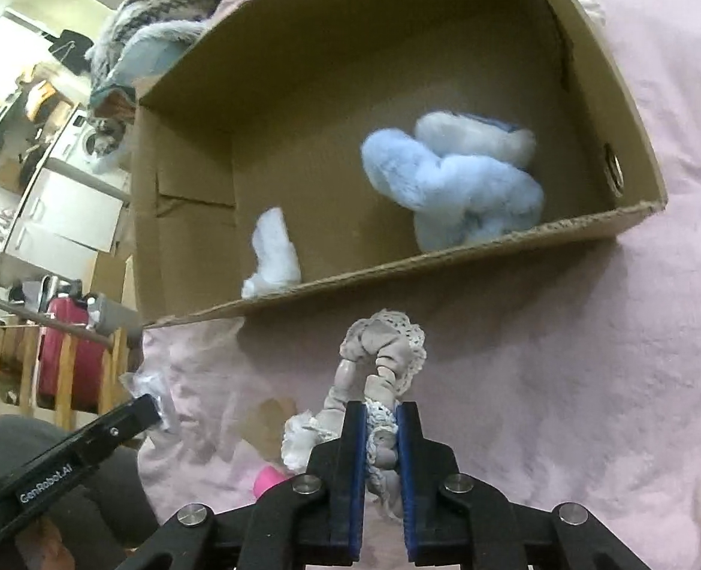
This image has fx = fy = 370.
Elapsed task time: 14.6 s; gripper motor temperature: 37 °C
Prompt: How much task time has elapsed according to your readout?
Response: The elapsed task time is 14.6 seconds.

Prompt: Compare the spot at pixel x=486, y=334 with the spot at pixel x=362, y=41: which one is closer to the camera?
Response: The spot at pixel x=486, y=334.

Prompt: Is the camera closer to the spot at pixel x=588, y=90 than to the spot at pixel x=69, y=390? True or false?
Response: True.

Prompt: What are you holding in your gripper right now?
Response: A pale scrunched fabric band with lacy trim

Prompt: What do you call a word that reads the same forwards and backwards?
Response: A palindrome

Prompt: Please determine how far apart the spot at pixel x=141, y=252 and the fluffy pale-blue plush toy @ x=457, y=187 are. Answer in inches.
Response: 8.2in.

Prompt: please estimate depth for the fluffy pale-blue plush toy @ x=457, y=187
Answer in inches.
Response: 6.0in.

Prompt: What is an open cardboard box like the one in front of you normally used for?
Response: Storing or carrying things

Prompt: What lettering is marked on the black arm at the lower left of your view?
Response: The black arm is marked with the lettering "GenRobot.AI".

